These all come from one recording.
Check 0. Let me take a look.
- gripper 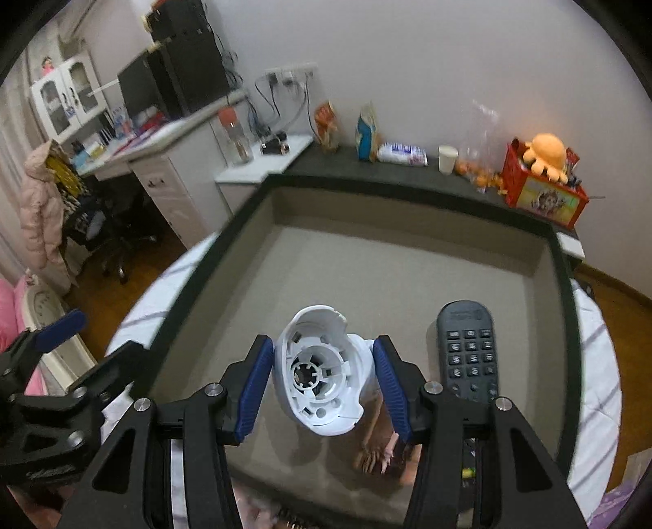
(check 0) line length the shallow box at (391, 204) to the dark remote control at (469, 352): 138 mm
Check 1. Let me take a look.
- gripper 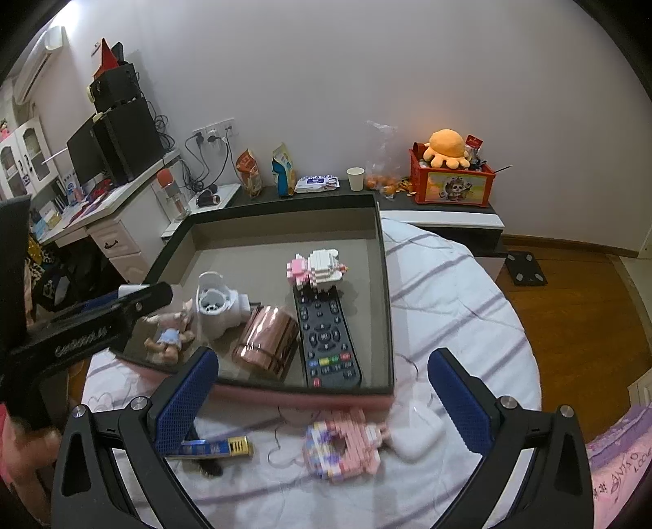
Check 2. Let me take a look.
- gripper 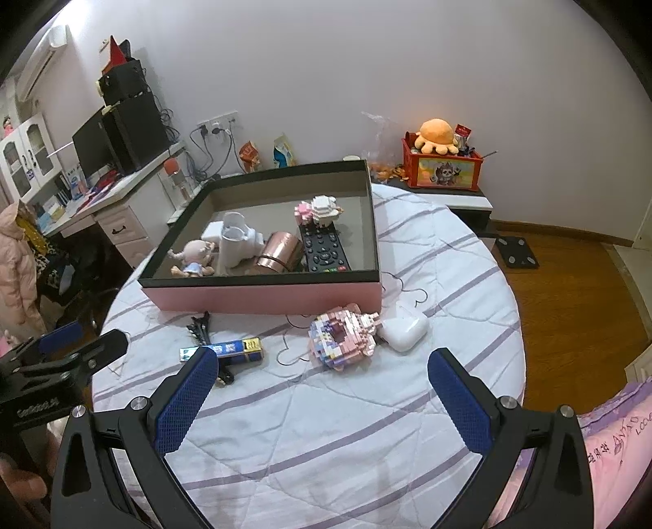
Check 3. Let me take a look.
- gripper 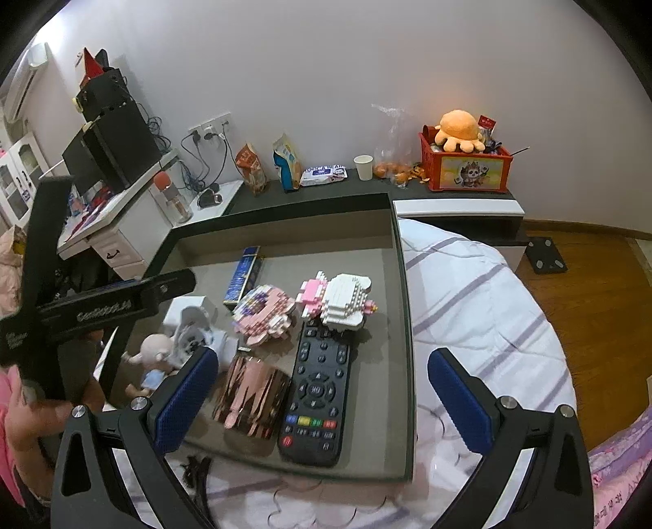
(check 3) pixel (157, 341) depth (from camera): 201 mm
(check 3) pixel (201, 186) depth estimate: 1137 mm
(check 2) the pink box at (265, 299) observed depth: 240 mm
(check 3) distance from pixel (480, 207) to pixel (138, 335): 945 mm
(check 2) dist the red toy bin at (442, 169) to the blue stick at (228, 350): 1010 mm
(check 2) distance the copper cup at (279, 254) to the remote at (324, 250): 55 mm
